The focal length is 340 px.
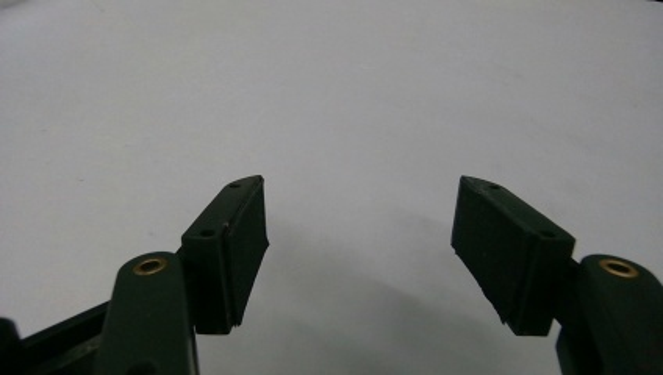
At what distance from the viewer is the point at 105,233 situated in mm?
138

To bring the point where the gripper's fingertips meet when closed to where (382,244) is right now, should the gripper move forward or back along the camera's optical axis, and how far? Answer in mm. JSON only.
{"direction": "forward", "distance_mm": 20}

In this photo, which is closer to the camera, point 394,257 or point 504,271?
point 504,271

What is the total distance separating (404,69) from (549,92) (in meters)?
0.086

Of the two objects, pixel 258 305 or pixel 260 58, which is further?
pixel 260 58

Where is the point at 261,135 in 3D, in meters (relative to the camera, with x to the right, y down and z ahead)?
(-0.036, -0.027, 0.177)

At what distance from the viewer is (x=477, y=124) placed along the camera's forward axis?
0.180 metres

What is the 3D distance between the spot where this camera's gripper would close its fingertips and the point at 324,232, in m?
0.029

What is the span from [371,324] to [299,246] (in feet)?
0.130

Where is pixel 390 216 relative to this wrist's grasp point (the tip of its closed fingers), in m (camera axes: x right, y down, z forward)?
(0.016, 0.006, 0.029)

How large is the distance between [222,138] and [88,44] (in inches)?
6.45

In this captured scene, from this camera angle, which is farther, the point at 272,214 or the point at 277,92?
the point at 277,92

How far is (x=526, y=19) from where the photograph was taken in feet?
0.863

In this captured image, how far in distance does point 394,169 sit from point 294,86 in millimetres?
87

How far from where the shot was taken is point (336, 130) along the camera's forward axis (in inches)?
7.01

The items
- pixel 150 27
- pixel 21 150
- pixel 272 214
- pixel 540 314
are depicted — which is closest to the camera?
pixel 540 314

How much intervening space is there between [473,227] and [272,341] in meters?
0.072

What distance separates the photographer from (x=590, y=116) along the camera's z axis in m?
0.183

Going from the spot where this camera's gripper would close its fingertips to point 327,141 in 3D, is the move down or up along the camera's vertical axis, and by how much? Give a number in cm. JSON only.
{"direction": "up", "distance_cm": 3.0}

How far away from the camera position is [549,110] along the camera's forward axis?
0.187 meters

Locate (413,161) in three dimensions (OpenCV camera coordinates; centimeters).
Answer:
(3.9, -1.2, 16.2)

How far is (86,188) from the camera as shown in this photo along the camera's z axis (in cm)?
15.5

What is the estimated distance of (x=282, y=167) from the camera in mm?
161

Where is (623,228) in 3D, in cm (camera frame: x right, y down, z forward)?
(11.7, 1.7, 13.5)

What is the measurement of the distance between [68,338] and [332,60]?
205 mm

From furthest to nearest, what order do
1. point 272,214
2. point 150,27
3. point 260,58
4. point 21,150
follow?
1. point 150,27
2. point 260,58
3. point 21,150
4. point 272,214

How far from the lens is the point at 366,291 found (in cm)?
12.0
